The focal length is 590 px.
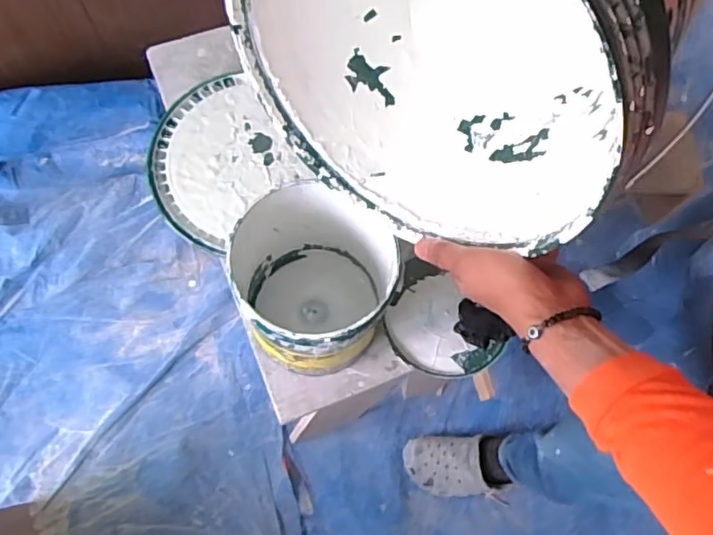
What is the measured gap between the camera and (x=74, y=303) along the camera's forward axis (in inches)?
49.37

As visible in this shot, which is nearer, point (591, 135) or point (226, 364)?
point (591, 135)

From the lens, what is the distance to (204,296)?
1.292 metres

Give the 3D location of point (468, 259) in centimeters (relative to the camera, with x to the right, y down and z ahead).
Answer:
(8.6, -0.6, 45.5)

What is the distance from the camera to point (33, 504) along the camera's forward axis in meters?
1.133

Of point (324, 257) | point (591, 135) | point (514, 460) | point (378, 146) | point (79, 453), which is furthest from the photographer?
point (79, 453)

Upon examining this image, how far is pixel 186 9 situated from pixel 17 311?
76.8cm

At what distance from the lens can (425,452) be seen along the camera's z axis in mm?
1168

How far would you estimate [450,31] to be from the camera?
578mm

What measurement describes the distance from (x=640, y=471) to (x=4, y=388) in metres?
1.220

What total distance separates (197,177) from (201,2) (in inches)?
29.81

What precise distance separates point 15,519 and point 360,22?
1.101 m

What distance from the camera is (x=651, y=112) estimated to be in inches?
12.74

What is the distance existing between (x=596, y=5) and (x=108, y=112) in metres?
1.212

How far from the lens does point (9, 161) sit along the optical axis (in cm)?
126.7

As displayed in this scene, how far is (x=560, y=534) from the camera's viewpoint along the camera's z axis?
115.2 cm

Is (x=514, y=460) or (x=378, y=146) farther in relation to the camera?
(x=514, y=460)

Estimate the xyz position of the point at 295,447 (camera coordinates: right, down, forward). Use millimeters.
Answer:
(-124, 365, 1199)

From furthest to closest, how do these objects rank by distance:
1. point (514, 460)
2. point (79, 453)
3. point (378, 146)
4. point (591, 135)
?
point (79, 453), point (514, 460), point (378, 146), point (591, 135)

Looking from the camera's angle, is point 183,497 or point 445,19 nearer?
point 445,19

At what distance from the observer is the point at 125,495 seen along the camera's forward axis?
1.159 m

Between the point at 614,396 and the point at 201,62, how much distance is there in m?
0.757

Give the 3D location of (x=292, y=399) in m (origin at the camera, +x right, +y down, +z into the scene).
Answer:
(-0.079, 0.163, 0.728)
